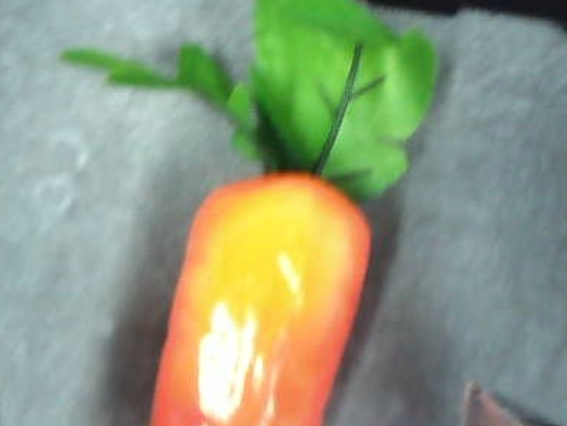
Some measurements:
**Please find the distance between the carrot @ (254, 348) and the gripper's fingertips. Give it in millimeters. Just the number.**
13

